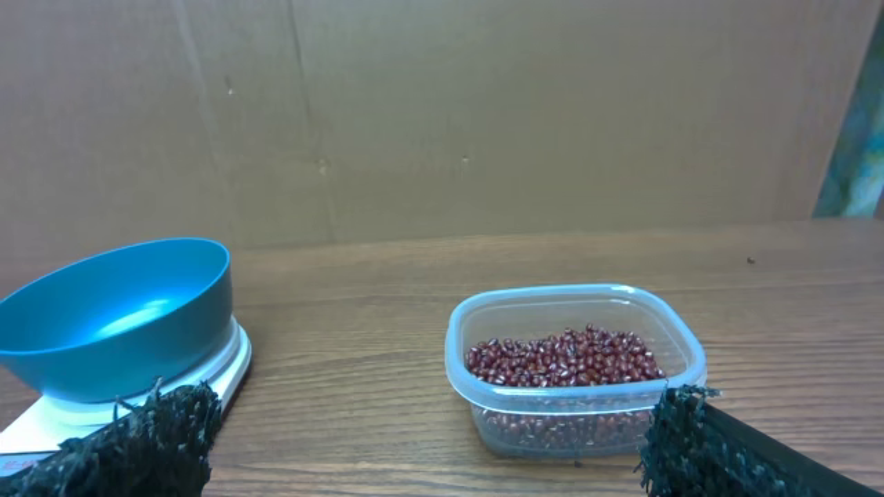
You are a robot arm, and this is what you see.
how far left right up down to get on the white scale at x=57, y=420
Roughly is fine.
left: 28 cm / down: 18 cm
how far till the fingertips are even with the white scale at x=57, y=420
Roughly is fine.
17 cm
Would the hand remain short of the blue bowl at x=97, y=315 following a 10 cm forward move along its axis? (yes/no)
yes
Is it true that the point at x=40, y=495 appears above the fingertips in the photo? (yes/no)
no
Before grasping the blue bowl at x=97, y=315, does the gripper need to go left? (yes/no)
yes
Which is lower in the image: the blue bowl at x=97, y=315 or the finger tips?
the finger tips
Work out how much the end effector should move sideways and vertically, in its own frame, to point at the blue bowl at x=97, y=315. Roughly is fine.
left: 31 cm / down: 15 cm
